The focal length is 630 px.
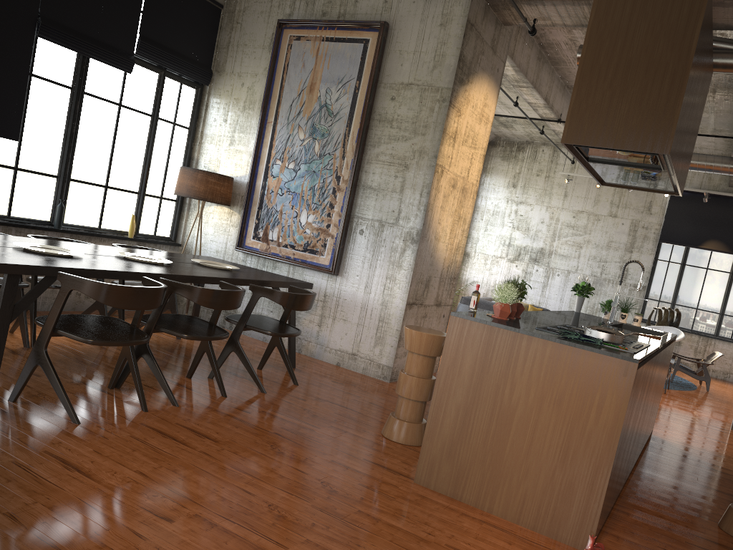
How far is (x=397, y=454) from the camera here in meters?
5.08

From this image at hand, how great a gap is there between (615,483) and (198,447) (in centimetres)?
293

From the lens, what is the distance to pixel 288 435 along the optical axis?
500 centimetres

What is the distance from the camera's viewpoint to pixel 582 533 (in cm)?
399

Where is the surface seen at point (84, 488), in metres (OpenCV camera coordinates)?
(-1.53, 1.05, 3.46)

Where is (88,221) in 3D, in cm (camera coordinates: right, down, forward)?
(-349, -93, 795)

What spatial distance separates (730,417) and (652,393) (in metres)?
5.56

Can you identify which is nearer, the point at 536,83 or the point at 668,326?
the point at 536,83

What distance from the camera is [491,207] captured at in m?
18.6

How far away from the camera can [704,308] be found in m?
16.0

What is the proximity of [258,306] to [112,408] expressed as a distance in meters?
3.88

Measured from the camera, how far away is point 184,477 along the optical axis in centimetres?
385

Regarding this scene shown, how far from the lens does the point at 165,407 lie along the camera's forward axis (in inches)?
199

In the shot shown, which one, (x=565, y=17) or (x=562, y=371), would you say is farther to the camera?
(x=565, y=17)

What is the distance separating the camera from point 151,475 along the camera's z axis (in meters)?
3.78

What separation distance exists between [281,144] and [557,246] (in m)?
11.3

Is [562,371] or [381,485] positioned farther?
[381,485]

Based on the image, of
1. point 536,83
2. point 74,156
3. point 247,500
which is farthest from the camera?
point 536,83

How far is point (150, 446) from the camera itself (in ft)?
13.8

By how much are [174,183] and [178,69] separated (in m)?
1.55

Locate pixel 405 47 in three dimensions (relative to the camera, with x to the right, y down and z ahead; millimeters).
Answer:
(466, -2959, 7577)

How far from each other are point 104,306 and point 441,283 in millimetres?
4089

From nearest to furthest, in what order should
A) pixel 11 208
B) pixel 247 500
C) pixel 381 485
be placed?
pixel 247 500 → pixel 381 485 → pixel 11 208
